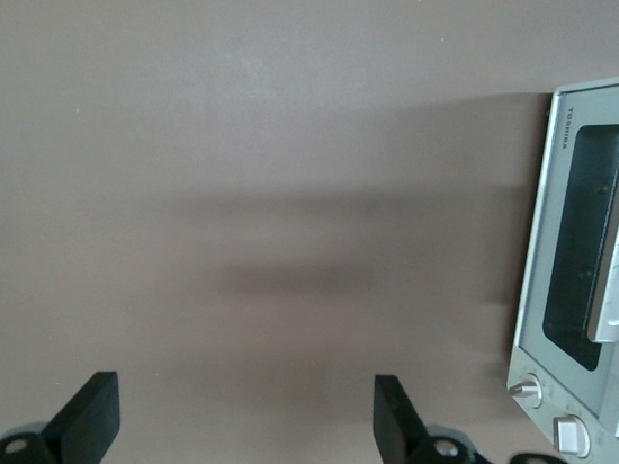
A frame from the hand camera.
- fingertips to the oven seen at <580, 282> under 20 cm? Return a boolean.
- false
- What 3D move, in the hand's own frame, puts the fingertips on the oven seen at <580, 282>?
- right: 29.5 cm / down: 3.4 cm / forward: 25.8 cm
